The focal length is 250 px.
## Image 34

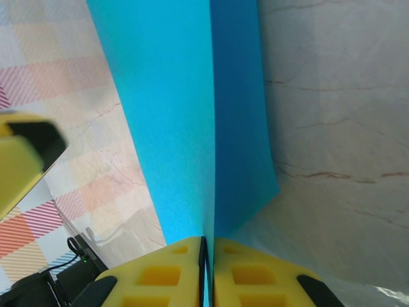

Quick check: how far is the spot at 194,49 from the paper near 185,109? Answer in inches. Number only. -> 0.9
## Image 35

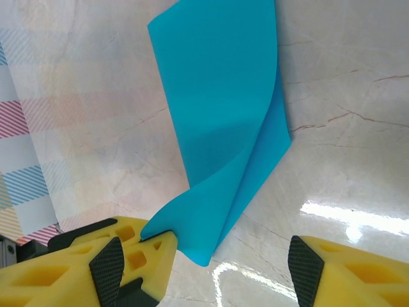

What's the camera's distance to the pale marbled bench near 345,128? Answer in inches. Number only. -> 4.4
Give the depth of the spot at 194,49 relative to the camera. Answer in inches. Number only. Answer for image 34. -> 3.1
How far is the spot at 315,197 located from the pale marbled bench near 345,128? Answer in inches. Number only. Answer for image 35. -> 1.6
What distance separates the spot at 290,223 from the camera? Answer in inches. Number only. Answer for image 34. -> 3.2
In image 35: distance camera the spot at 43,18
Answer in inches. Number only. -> 13.4
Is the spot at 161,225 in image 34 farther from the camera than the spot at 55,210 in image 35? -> No
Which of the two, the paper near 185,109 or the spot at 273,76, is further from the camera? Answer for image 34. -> paper near 185,109
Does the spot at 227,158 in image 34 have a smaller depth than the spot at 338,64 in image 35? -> Yes
